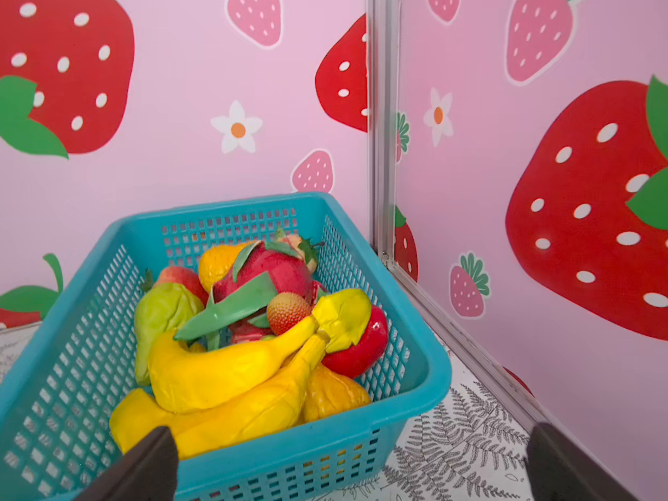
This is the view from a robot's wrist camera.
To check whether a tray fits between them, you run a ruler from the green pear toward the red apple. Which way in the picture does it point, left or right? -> right
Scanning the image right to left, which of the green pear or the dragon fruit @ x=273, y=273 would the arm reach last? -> the green pear
